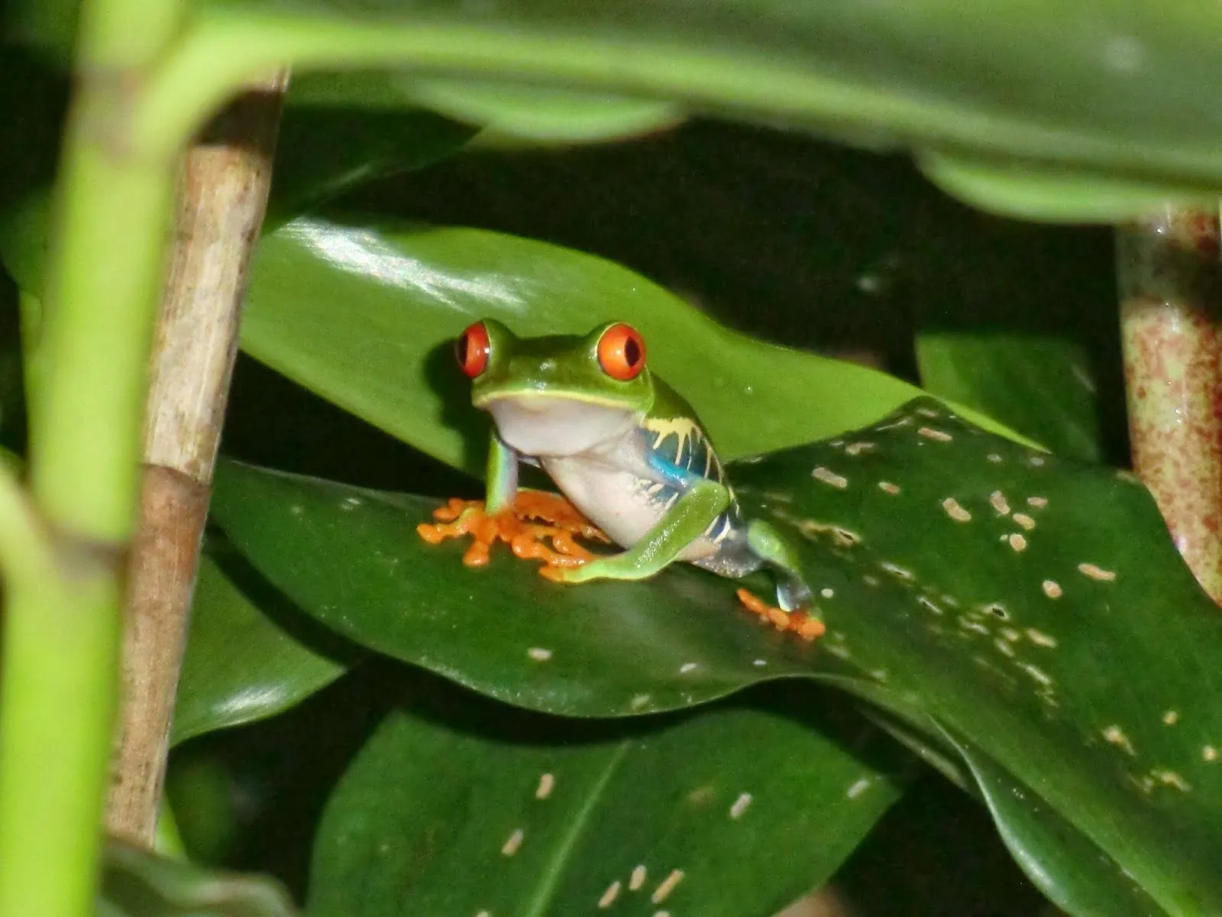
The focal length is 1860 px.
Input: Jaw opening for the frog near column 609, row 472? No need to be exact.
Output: approximately 3 cm
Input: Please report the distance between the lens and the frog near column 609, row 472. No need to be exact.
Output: approximately 23 cm
